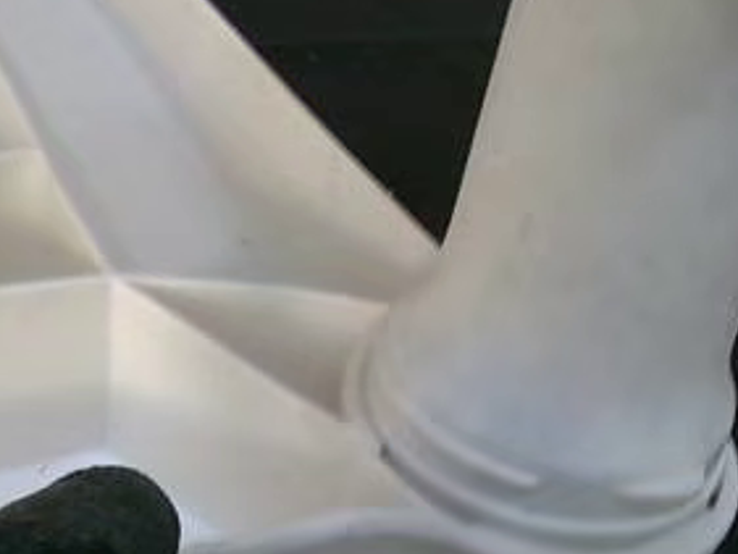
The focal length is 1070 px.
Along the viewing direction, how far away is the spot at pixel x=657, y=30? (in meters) 0.116 m
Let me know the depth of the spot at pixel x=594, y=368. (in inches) 5.4 in
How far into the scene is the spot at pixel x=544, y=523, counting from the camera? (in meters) 0.141 m
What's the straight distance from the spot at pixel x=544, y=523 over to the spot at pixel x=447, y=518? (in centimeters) 1.3 cm
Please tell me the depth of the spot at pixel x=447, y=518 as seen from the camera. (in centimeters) 14.3 cm
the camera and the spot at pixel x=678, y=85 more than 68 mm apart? yes
